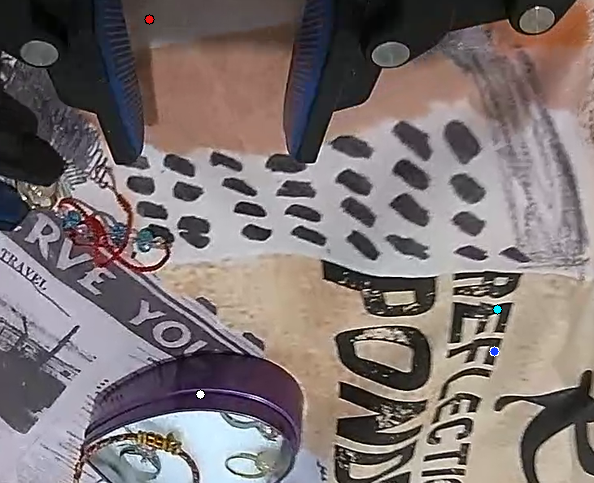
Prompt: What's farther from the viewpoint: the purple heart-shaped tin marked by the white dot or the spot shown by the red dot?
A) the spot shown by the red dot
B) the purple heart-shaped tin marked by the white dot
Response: B)

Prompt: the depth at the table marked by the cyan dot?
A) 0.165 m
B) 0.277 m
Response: A)

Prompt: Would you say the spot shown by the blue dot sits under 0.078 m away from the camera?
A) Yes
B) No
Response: B)

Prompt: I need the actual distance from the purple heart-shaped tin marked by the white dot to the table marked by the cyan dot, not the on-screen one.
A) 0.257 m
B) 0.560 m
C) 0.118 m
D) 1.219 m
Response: C)

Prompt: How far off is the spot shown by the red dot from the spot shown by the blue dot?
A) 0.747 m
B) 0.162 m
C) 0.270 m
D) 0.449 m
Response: B)

